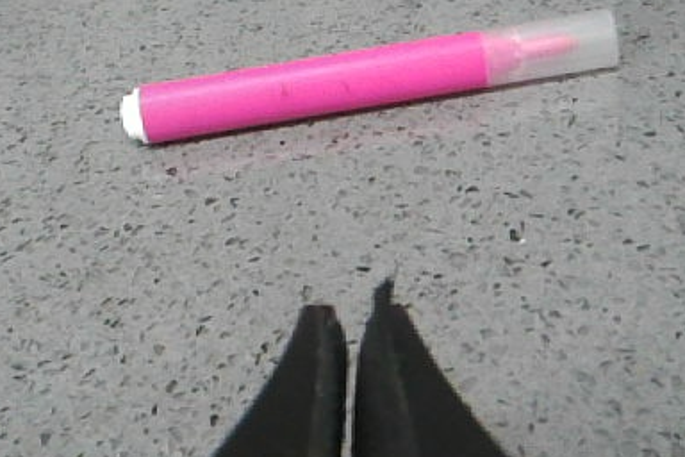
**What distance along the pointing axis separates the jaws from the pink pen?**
0.120 m from the fingertips.

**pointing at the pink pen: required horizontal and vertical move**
Move 0.002 m to the right and 0.000 m up to align with the pink pen.

